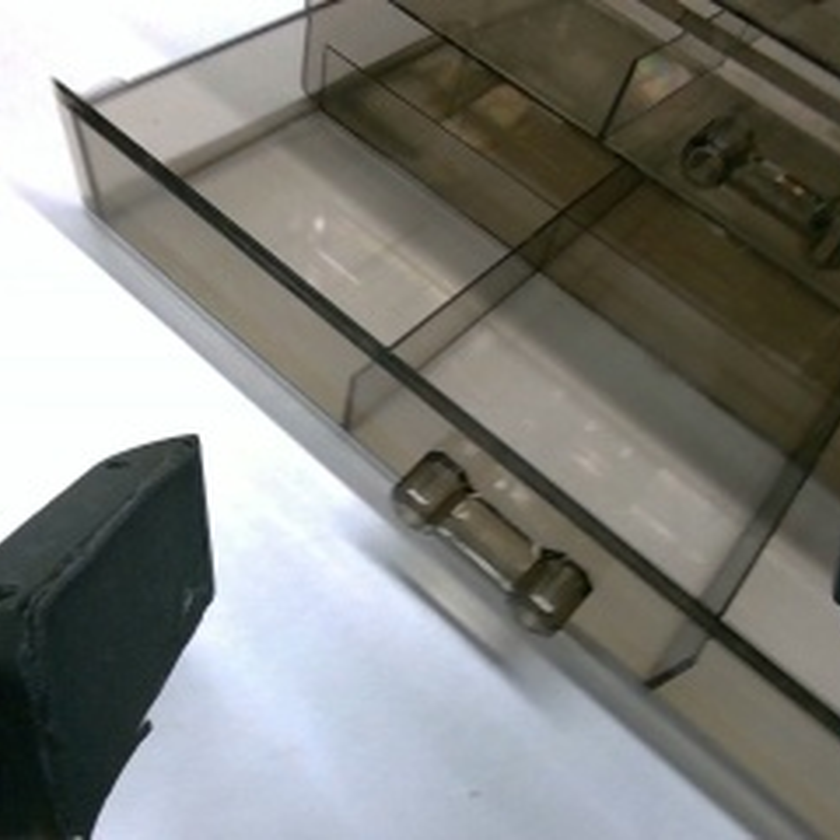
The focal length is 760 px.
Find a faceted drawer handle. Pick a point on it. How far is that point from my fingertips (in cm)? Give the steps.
Where the fingertips would meet: at (516, 477), depth ≈ 11.2 cm
Faceted drawer handle: at (544, 582), depth ≈ 11.7 cm
Forward = object depth − fingertip depth = 11.7 − 11.2 = 0.5 cm
Right of the fingertips ≈ 0.5 cm
Down from the fingertips ≈ 1.6 cm
Straight-line distance = √(forward² + right² + down²) = √(0.5² + 0.5² + 1.6²) = 1.7 cm
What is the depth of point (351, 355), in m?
0.125
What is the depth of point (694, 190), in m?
0.143
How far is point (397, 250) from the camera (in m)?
0.176
